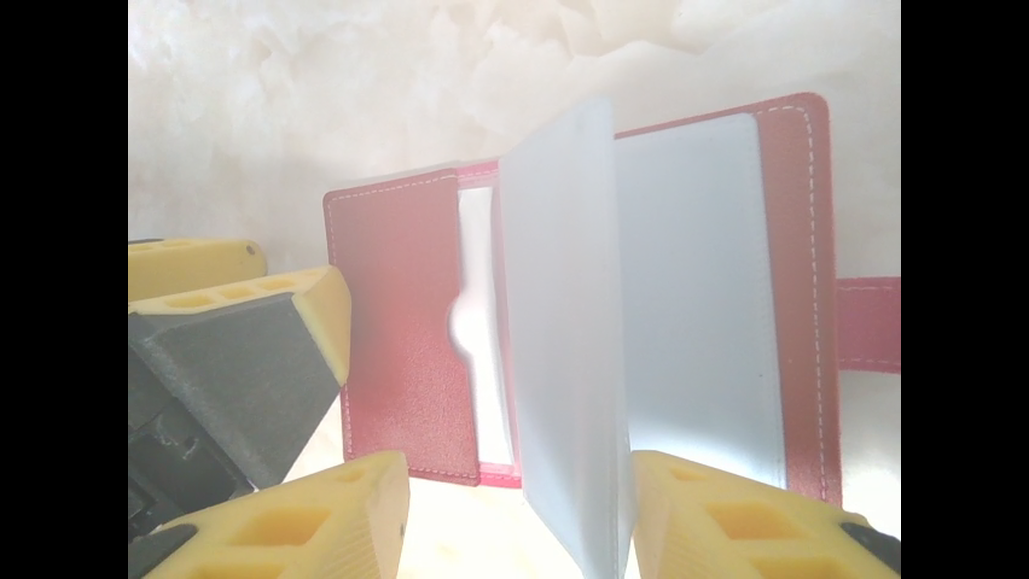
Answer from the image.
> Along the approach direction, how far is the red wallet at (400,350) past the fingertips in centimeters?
About 7.3 centimeters.
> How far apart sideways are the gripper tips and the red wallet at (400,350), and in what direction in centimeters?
Left: 4.0 centimeters.
